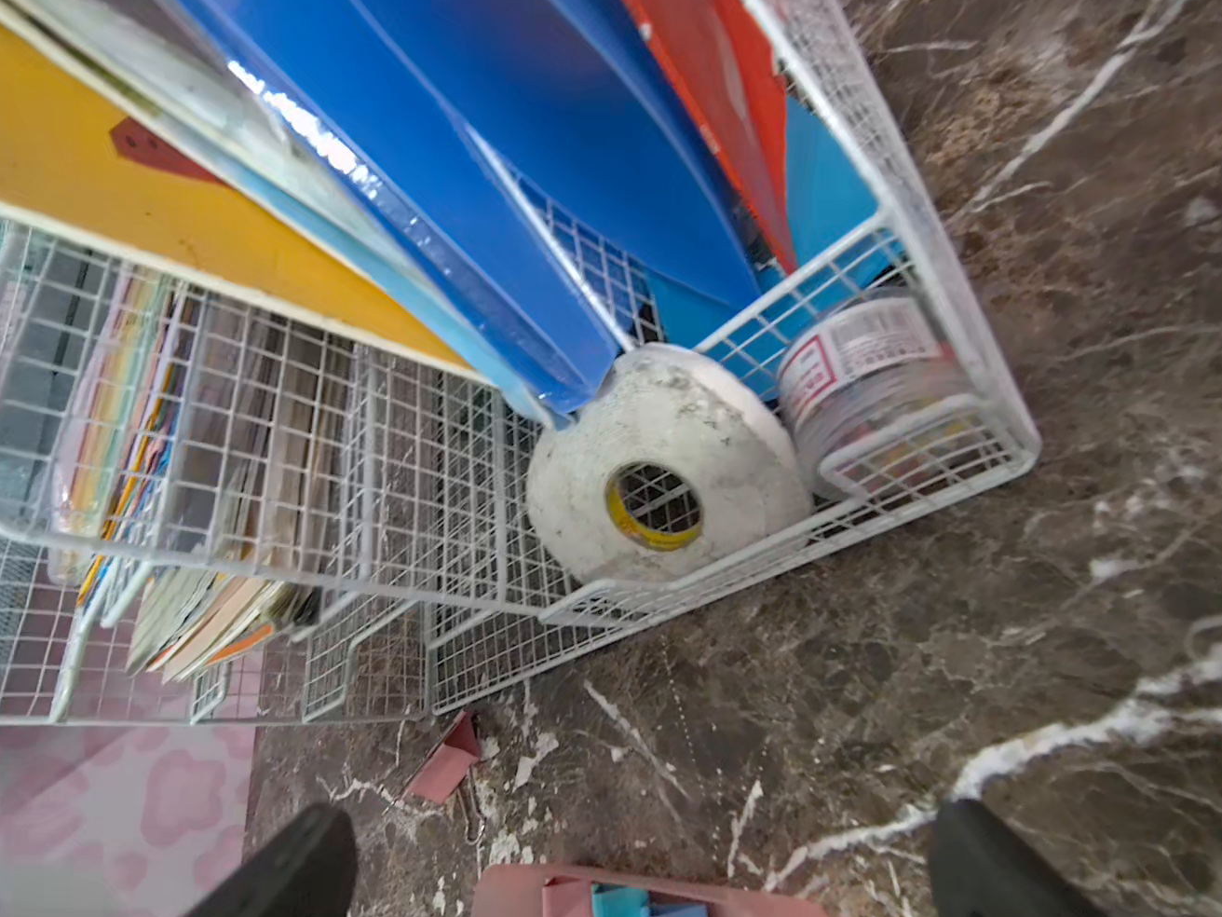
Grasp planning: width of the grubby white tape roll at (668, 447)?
8.1 centimeters
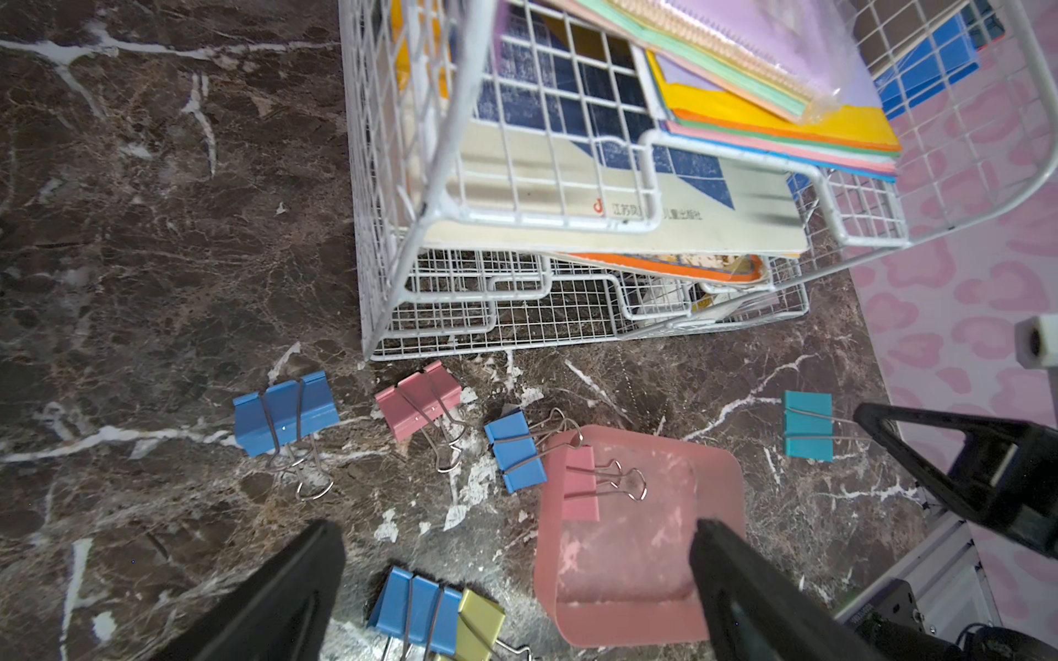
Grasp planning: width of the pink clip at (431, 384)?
3.4 centimeters
